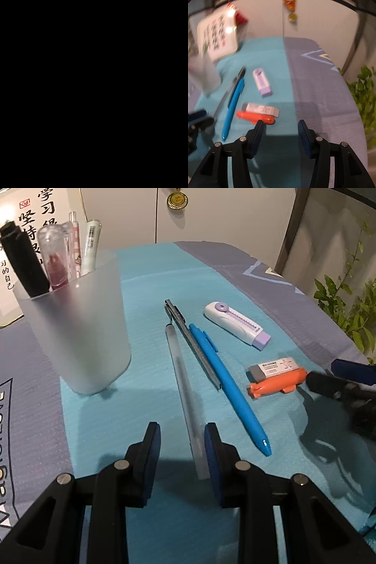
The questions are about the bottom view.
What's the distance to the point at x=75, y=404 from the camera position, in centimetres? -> It's 13.8 cm away.
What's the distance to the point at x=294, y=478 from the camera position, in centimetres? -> It's 6.4 cm away.
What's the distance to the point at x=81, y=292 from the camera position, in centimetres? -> It's 8.3 cm away.
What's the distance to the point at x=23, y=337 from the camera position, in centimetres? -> It's 17.6 cm away.
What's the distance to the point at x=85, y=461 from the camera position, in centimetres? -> It's 11.2 cm away.
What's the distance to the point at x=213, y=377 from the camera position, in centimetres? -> It's 15.9 cm away.
